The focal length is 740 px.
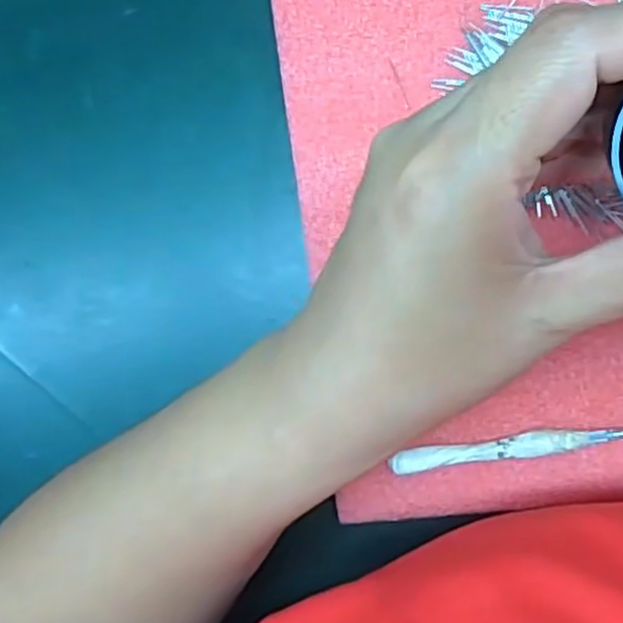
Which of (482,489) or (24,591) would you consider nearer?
(24,591)

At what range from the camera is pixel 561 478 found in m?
0.311

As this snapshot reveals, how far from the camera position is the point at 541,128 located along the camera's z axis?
14.8cm

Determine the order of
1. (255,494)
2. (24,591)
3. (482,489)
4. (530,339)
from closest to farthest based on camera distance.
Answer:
1. (530,339)
2. (255,494)
3. (24,591)
4. (482,489)

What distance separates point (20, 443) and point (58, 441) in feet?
0.076

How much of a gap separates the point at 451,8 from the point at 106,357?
0.760 ft

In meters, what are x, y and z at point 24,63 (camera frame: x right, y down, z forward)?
(-0.134, -0.121, 0.381)

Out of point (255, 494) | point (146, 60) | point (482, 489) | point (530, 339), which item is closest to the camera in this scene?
point (530, 339)

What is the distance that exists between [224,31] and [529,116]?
0.235 meters

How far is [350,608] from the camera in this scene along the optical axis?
239mm

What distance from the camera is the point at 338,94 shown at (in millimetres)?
326

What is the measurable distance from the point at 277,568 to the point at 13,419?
158mm

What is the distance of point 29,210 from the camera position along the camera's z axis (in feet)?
1.260

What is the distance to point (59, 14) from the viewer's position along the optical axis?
0.368 m

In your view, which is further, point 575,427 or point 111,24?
point 111,24

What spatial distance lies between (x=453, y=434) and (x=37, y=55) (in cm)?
26.8

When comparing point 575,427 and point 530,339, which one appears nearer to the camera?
point 530,339

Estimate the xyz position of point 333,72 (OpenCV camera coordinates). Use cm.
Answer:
(1.2, -10.7, 32.6)

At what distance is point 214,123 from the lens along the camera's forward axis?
35.7cm

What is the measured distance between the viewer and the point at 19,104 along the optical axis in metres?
0.386

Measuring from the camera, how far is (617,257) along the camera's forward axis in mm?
162

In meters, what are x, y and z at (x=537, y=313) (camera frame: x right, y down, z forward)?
(0.055, 0.000, 0.172)

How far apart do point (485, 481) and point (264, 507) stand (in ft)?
0.448
